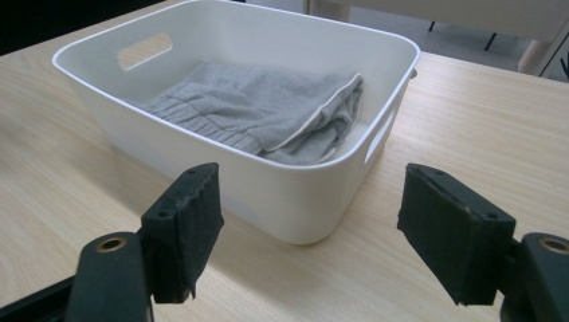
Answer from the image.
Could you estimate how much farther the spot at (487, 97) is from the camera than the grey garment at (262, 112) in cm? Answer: 7.4 cm
